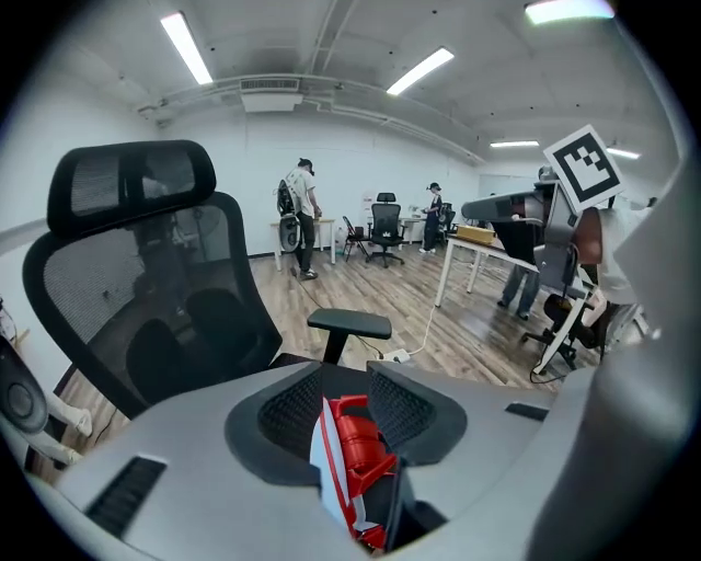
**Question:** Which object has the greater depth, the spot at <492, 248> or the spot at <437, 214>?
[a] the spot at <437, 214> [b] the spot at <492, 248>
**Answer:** a

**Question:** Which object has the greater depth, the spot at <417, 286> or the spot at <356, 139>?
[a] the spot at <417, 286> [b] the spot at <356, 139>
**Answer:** b

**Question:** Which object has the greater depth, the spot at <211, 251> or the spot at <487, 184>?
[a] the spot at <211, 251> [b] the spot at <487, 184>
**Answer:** b

